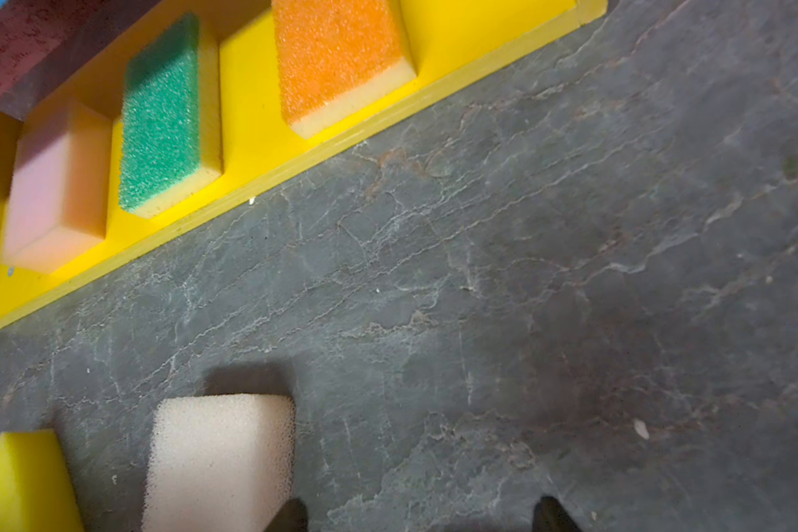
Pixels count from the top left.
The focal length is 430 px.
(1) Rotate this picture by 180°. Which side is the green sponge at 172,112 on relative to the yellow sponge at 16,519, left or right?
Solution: left
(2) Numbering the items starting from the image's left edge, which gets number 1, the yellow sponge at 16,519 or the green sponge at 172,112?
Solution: the yellow sponge
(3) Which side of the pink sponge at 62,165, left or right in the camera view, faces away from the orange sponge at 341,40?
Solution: left
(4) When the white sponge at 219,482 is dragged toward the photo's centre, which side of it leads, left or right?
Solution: right
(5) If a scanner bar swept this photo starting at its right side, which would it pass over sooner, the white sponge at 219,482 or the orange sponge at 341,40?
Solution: the orange sponge
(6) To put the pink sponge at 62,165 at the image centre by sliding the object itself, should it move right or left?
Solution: right
